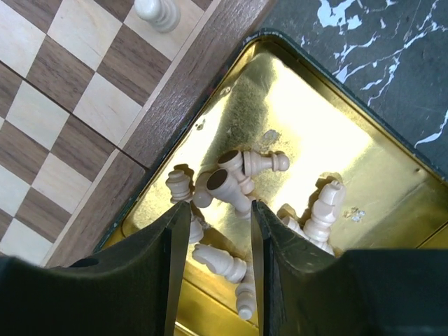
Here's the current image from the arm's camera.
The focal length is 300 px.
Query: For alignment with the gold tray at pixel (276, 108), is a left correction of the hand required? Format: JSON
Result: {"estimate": false}
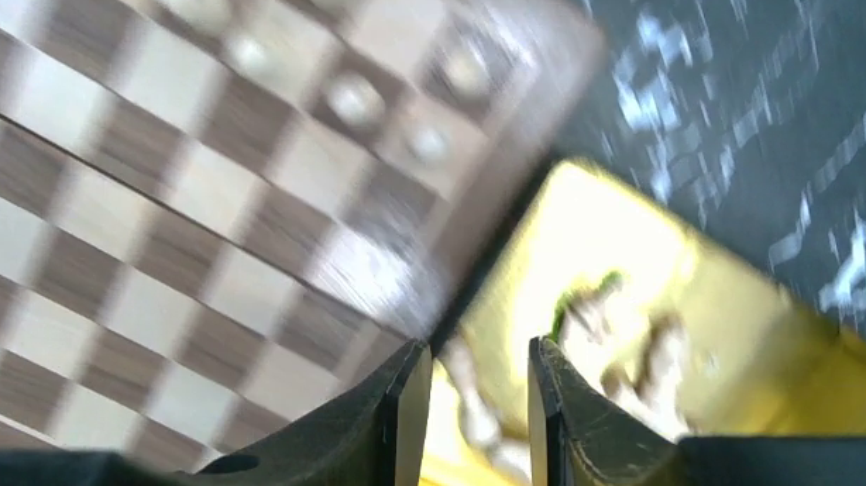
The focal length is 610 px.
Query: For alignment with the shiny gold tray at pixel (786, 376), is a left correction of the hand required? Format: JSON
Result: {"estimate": false}
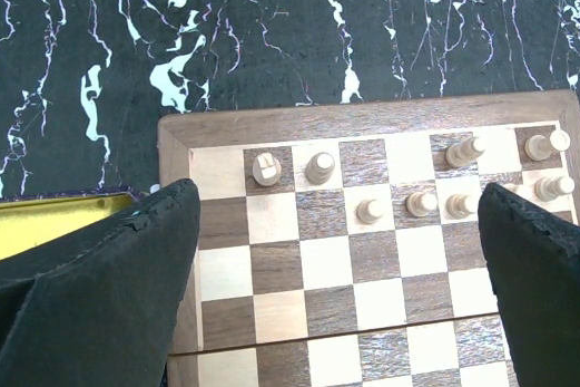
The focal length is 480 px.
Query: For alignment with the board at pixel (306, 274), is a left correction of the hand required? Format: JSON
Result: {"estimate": true}
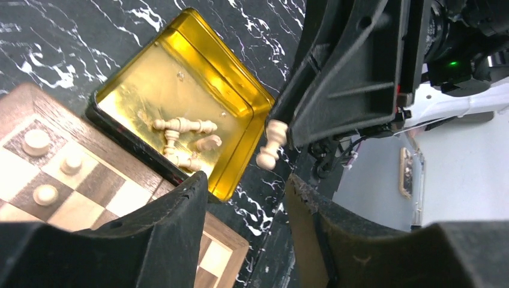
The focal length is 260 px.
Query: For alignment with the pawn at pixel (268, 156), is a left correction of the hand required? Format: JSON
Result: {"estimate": false}
